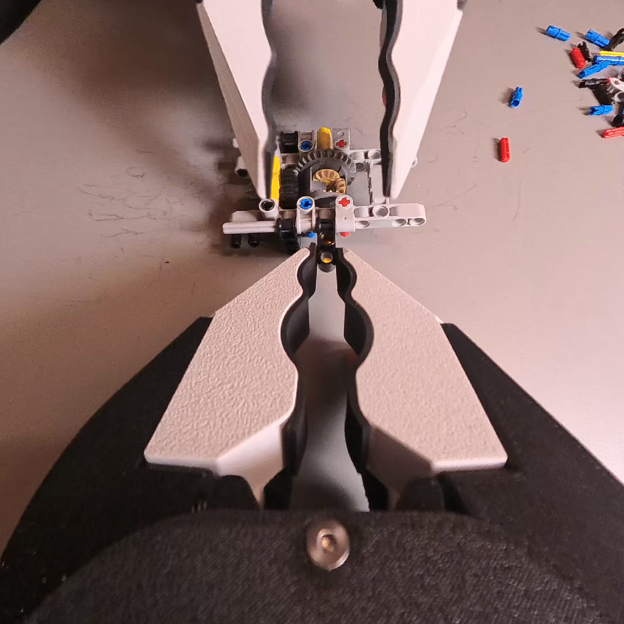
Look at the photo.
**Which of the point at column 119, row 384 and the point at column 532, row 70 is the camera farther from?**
The point at column 532, row 70, it's more distant.

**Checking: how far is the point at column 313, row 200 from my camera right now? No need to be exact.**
About 15 cm.

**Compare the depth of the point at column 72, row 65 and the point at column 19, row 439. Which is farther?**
The point at column 72, row 65 is more distant.

